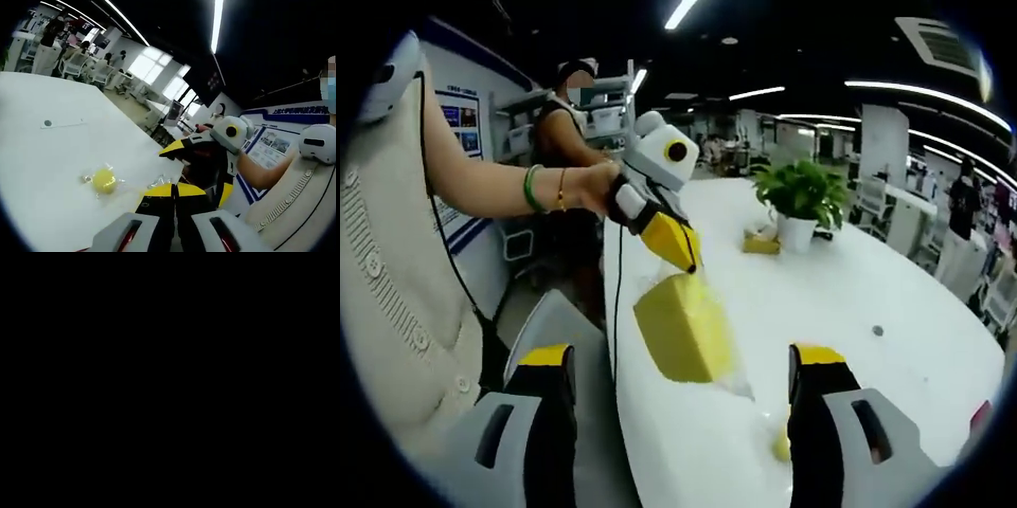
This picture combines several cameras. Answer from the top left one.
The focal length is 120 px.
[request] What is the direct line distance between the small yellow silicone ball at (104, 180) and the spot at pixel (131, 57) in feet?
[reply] Taking depth into account, the small yellow silicone ball at (104, 180) and the spot at pixel (131, 57) are 20.5 ft apart.
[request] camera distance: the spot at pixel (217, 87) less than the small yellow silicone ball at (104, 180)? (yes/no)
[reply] No
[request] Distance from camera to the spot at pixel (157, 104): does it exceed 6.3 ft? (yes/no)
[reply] Yes
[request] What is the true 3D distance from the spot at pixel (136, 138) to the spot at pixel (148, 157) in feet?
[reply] The actual distance between the spot at pixel (136, 138) and the spot at pixel (148, 157) is close to 0.6 ft.
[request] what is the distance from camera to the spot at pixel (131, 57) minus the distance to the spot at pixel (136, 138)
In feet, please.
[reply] Subtracting the depth of the spot at pixel (136, 138) from that of the spot at pixel (131, 57) gives 14.2 ft.
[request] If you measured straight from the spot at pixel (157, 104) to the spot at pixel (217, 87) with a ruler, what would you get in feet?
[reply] Taking depth into account, the spot at pixel (157, 104) and the spot at pixel (217, 87) are 5.9 ft apart.
